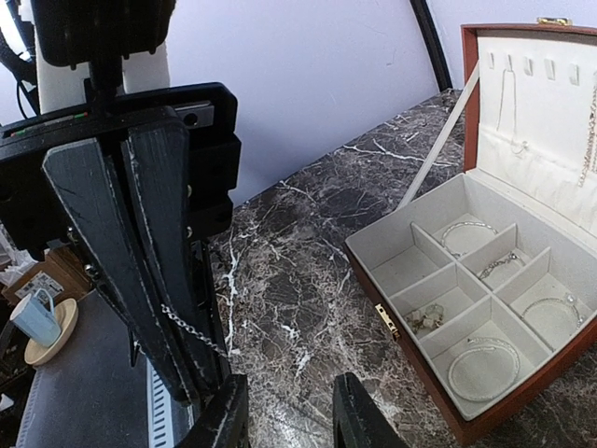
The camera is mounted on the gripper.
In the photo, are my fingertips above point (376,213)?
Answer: No
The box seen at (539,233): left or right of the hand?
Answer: Right
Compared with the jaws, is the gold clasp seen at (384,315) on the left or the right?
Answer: Right
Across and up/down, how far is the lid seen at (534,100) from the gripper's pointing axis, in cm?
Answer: 22.3 centimeters right; 9.6 centimeters up
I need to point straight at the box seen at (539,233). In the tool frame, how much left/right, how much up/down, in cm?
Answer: 23.6 centimeters right; 2.4 centimeters down
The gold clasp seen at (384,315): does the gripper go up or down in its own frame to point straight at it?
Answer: Down
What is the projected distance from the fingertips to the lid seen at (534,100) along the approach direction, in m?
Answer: Roughly 0.186 meters
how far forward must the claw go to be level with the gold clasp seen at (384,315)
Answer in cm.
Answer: Roughly 13.0 centimeters
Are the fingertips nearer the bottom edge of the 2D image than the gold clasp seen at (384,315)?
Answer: Yes
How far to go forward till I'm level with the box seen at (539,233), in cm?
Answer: Roughly 15.2 centimeters
